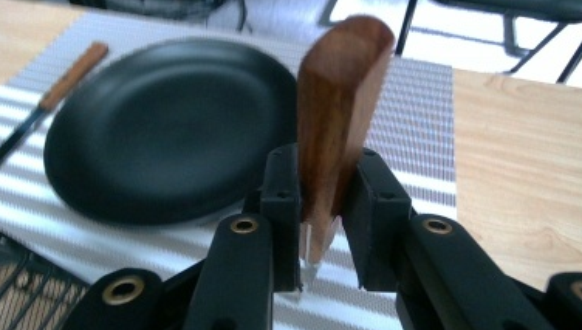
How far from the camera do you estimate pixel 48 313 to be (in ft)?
0.698

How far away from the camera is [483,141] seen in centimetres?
29.0

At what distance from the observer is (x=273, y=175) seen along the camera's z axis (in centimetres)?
8.6

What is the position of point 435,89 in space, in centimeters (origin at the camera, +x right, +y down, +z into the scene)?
(14.2, -7.4, 32.9)

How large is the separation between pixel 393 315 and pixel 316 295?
0.162 ft

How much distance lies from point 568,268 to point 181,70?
35.1 centimetres

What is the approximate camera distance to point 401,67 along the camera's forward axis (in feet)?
1.147

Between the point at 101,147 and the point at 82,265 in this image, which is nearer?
the point at 82,265

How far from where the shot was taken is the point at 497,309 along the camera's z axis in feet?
0.165

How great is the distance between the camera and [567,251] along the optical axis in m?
0.233

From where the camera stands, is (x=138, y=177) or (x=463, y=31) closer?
(x=138, y=177)

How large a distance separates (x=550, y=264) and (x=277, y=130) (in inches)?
8.57

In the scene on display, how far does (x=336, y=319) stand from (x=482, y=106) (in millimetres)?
238

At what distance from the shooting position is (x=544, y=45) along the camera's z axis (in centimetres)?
106.0

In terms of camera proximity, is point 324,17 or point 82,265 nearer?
point 82,265

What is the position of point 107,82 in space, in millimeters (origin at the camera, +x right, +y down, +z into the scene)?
(-171, -77, 309)

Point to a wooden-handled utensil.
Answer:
[339, 120]

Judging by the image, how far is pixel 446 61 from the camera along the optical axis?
1.248 m
